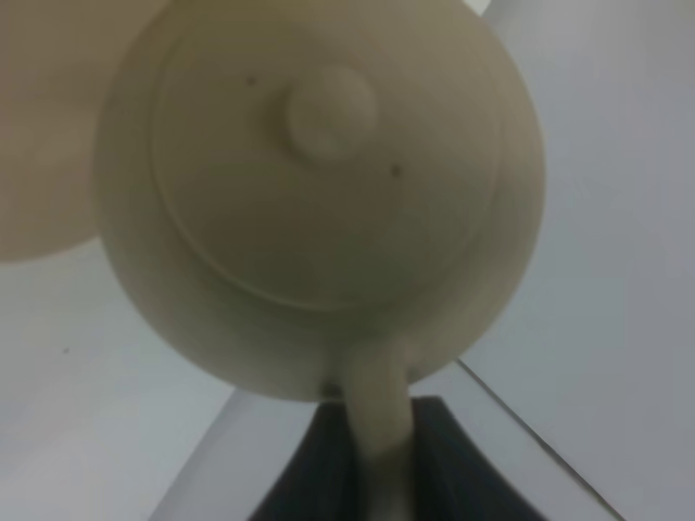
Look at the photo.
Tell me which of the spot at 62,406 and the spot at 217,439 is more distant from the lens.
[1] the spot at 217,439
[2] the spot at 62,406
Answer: [1]
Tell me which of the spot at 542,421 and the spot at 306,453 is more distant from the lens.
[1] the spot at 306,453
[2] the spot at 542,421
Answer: [2]
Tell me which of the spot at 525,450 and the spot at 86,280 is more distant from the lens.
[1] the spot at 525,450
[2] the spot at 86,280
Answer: [1]
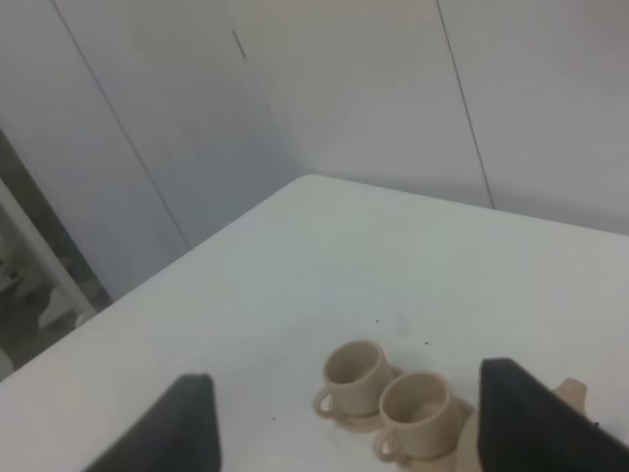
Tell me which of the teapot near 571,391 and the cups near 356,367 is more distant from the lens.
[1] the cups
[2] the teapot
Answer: [1]
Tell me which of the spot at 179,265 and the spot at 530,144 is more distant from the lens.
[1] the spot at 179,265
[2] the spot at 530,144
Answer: [1]
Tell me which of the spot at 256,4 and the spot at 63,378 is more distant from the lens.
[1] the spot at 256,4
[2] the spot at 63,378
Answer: [1]
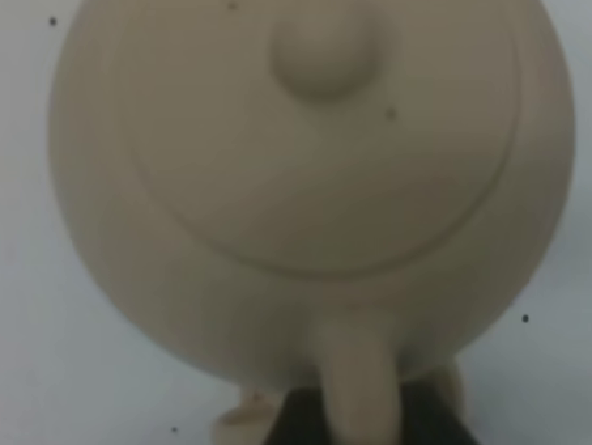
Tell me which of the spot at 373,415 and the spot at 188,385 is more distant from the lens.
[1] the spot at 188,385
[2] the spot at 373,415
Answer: [1]
